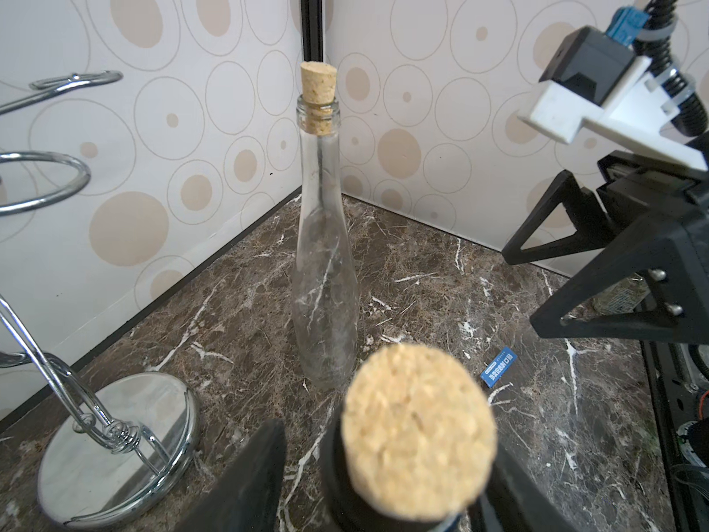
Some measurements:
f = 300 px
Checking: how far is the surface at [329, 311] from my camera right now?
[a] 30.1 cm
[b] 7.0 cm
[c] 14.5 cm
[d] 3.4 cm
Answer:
[a]
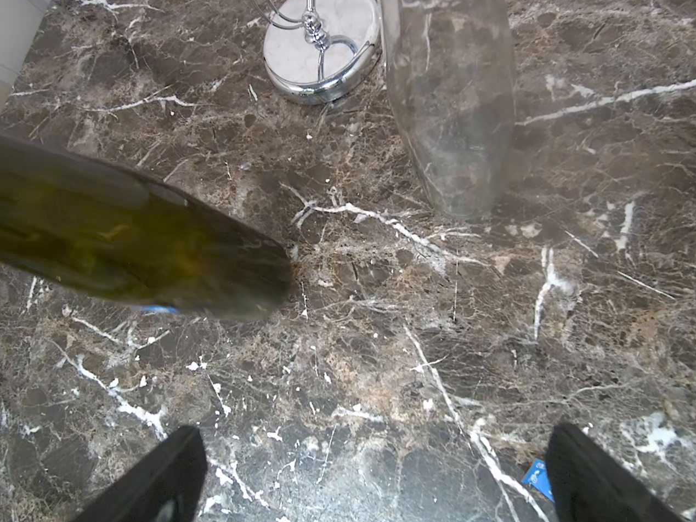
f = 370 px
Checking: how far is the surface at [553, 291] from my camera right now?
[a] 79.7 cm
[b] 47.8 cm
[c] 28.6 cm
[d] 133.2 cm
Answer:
[c]
